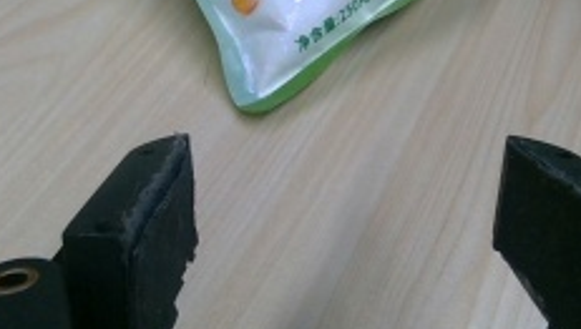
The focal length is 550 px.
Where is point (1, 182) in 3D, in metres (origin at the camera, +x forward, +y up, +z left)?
(0.171, -0.005, 0.090)

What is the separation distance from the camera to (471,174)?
19.2cm

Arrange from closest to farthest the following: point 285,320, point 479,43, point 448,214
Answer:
point 285,320, point 448,214, point 479,43

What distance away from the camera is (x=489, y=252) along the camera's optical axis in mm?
175

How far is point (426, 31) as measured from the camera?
23.3 centimetres

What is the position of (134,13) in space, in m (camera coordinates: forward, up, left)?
(0.220, 0.061, 0.063)

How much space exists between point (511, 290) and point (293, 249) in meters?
0.069

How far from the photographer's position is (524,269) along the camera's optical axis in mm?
93

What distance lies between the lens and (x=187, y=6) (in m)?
0.226

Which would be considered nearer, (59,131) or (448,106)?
(59,131)

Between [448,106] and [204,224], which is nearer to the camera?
[204,224]

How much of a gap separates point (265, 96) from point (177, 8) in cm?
6.3

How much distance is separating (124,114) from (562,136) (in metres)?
0.163

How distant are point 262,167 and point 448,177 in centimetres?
6.5

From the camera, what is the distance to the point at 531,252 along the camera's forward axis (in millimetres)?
91

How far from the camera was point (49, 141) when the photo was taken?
181mm

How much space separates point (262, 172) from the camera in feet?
0.601

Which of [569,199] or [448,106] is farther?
[448,106]

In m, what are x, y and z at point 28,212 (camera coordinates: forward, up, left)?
(0.166, -0.014, 0.079)

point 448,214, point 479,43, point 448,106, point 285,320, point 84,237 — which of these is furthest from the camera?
point 479,43

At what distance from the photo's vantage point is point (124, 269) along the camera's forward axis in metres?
0.070
